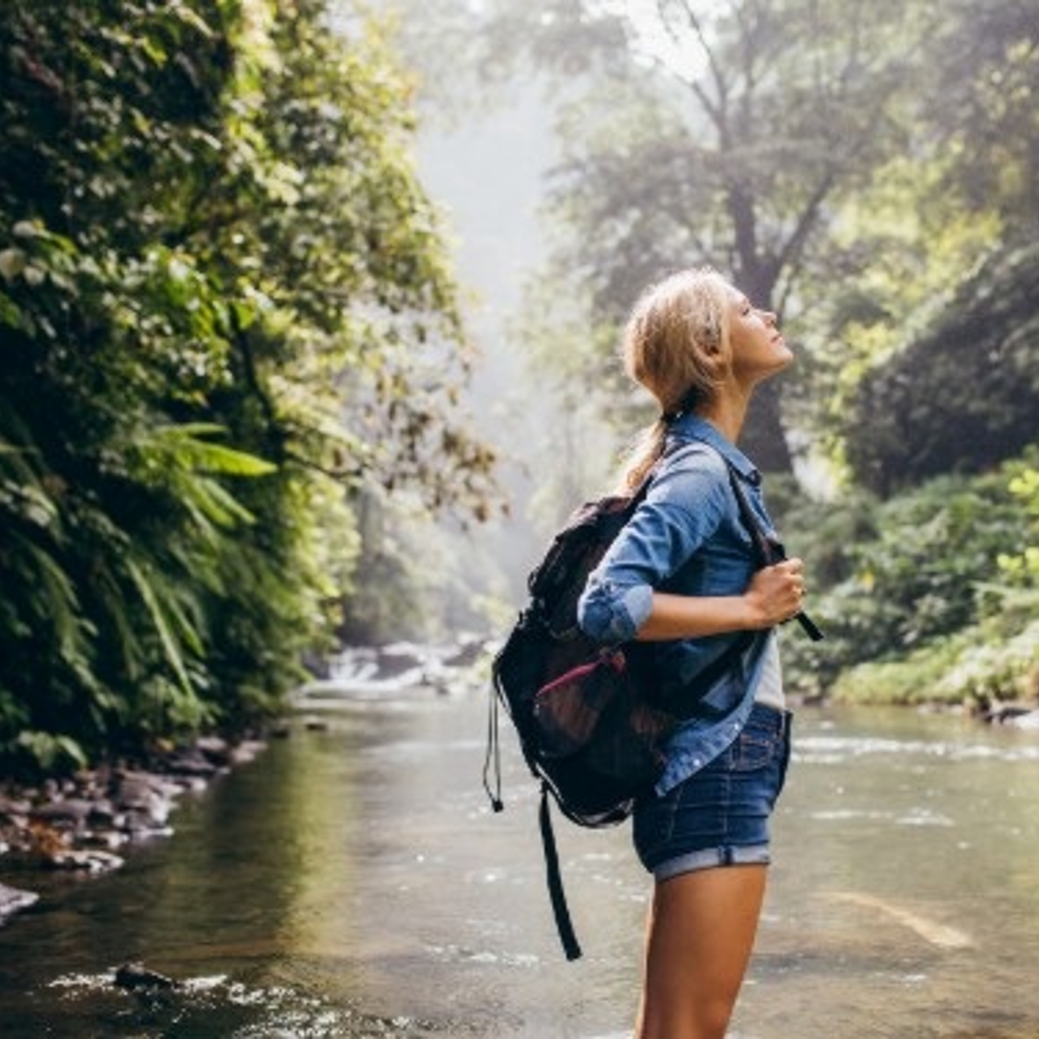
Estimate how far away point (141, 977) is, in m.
3.939
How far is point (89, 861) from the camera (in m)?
5.867
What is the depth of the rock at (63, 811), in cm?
691.8
